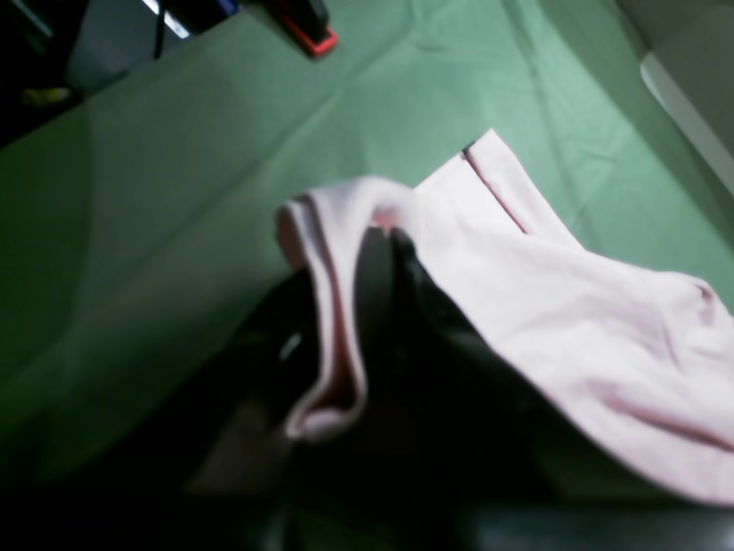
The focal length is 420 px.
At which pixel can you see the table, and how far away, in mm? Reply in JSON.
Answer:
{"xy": [93, 230], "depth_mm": 242}

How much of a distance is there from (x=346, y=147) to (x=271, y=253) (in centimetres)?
10.7

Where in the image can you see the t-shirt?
(589, 323)

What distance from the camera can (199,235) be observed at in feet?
0.87

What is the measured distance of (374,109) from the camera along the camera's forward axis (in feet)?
1.12

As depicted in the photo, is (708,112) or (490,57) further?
(708,112)

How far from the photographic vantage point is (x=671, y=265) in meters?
0.43

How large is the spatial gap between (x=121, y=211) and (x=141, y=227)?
15 mm

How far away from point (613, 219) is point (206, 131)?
384 mm

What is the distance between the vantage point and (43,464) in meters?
0.20

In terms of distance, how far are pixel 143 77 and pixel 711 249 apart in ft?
1.91

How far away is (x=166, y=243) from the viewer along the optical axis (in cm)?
25.5

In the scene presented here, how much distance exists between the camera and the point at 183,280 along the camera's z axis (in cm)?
25.4

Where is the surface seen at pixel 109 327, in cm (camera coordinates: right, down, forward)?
(-14.6, 3.0, 23.2)

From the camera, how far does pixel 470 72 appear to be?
39.4 centimetres

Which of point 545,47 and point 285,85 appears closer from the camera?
point 285,85

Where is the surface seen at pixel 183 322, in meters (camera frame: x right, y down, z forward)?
(-0.110, 0.028, 0.248)

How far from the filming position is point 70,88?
2.011 feet

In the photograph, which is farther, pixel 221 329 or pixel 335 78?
pixel 335 78
